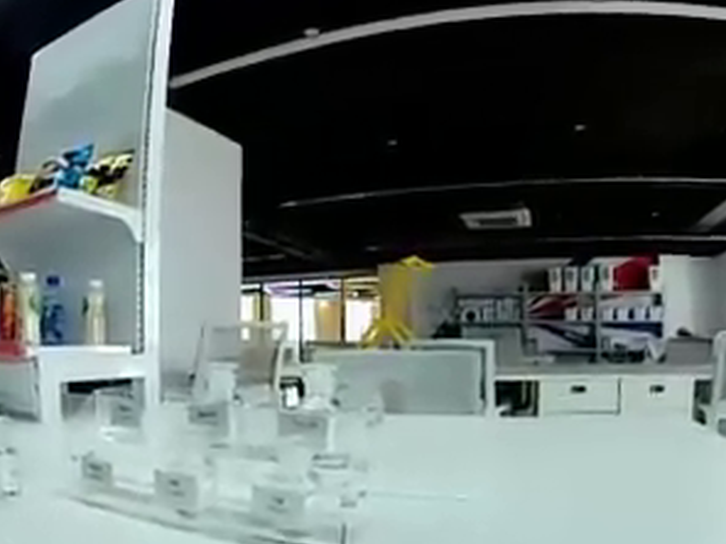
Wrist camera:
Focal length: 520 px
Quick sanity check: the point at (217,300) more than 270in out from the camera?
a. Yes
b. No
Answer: b
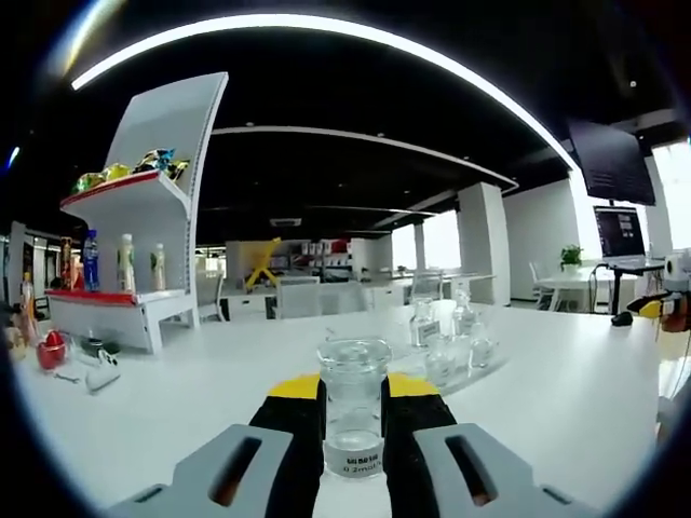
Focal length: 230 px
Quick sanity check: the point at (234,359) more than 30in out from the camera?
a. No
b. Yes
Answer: a
